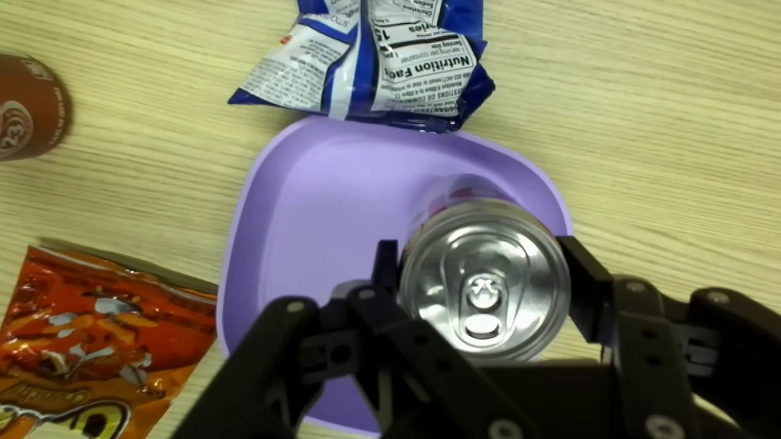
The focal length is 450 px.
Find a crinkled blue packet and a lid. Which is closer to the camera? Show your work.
Crinkled blue packet: pixel (364, 66), depth ~ 18.0 cm
Lid: pixel (486, 273), depth ~ 14.8 cm
Comparison: 14.8 < 18.0
Answer: lid
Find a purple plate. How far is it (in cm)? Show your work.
Location: (343, 174)
Endpoints: (226, 250), (510, 150)
Apparent size = sqrt((510 - 226)**2 + (250 - 150)**2) = 301 px
Real size ~ 15.8 cm
Depth = focal length * real size / apparent size = 450 * 15.8 / 301 = 23.6 cm
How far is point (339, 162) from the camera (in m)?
0.254
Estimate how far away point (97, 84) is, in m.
0.245
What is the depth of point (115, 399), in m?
0.226
